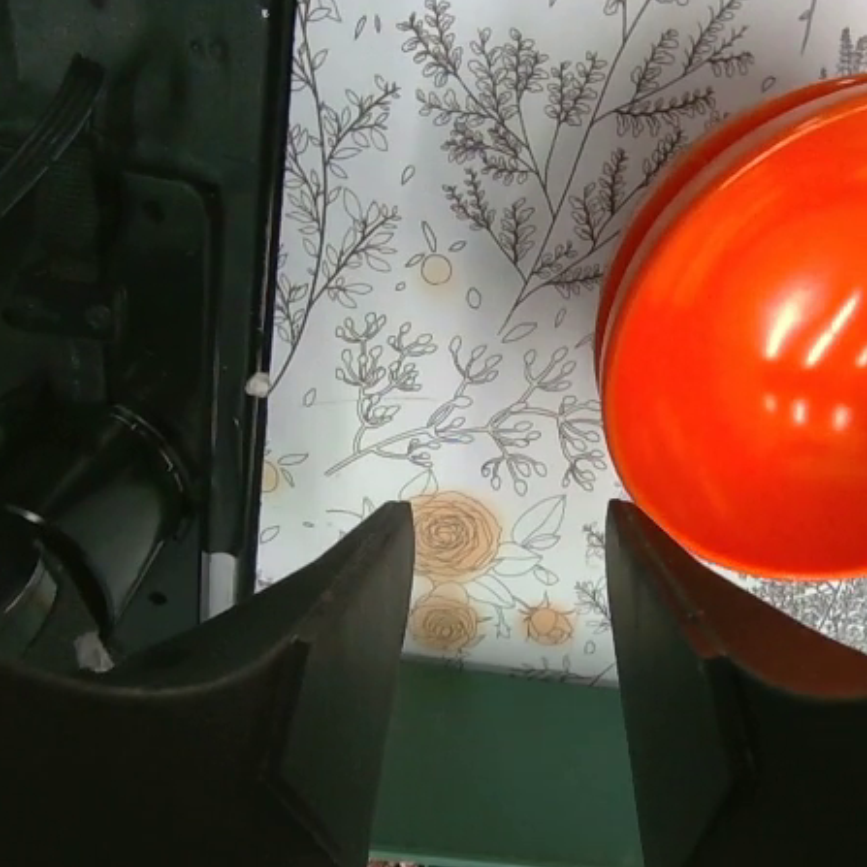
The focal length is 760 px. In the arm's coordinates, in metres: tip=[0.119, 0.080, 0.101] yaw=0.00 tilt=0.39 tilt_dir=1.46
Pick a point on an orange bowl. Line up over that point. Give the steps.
Orange bowl: at (866, 348)
Going straight down, the gripper lands at: (497, 334)
Offset right in the image ≈ 0.094 m
Offset up in the image ≈ 0.011 m
Image right, in the arm's axes = (cos(yaw), sin(yaw)) = (cos(0.00), sin(0.00)) = (1.000, 0.000)
Image up, in the arm's axes = (-sin(yaw), cos(yaw)) = (0.000, 1.000)
Move = offset right * image right + offset up * image up = 0.094 * (1.000, 0.000) + 0.011 * (0.000, 1.000) = (0.094, 0.011) m
New position = tip + move = (0.119, 0.080) + (0.094, 0.011) = (0.213, 0.091) m
Distance to move = sqrt(0.094^2 + 0.011^2) = 0.095 m
Lined up before moving (within 0.02 m)? 0.095 >= 0.02, so no
